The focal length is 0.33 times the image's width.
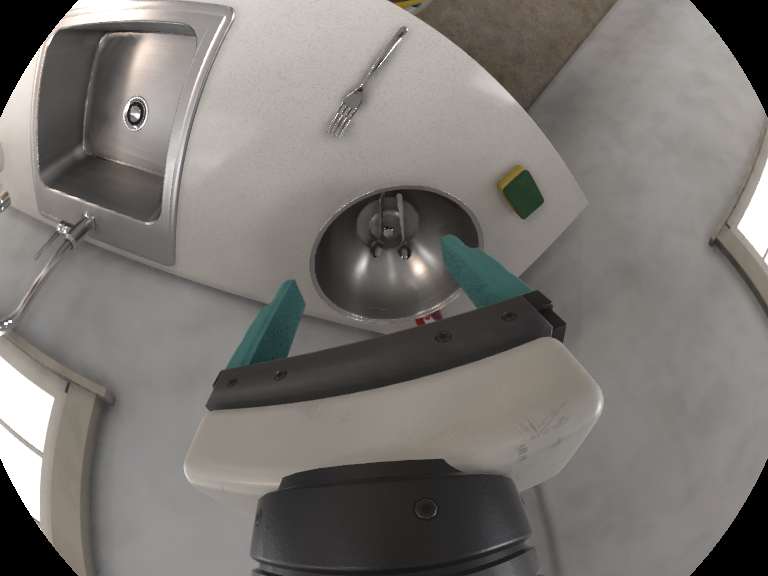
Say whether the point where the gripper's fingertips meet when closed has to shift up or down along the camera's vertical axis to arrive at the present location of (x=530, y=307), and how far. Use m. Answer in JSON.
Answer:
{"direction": "down", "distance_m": 0.018}

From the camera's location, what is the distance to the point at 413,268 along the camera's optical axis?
48.8 centimetres

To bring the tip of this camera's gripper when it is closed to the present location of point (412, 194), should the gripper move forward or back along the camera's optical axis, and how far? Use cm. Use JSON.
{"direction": "forward", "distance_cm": 20.4}

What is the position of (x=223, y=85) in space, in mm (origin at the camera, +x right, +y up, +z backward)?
(-227, 286, -224)

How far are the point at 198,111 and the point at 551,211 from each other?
2.305 feet

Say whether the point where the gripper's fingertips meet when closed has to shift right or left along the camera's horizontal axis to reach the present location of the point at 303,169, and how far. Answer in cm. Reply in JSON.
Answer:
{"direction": "left", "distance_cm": 11.5}

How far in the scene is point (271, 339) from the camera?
12.6cm

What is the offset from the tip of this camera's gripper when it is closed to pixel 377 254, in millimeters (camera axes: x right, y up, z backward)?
(-2, 52, -295)

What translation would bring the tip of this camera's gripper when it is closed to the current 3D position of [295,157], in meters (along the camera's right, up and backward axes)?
(-0.124, 0.187, -0.149)

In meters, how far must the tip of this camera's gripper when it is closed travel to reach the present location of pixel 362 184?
0.257

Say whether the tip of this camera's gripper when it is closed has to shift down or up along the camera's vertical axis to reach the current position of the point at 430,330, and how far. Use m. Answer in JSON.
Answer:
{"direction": "down", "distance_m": 0.024}

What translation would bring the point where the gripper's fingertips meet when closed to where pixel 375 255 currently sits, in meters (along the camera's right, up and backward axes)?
(-0.006, 0.050, -0.295)

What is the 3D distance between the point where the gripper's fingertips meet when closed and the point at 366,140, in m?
0.258

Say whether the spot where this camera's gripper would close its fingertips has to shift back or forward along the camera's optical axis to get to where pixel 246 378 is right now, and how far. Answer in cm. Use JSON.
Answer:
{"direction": "back", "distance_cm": 11.2}

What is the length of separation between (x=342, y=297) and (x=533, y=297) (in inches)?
14.37

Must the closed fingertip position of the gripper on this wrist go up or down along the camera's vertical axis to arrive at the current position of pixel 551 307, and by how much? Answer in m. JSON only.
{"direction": "down", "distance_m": 0.019}

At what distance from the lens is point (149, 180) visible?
38.0 cm

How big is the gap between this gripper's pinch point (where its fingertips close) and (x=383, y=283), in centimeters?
30.3

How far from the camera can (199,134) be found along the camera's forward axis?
0.264m

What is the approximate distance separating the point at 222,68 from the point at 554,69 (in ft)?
5.386
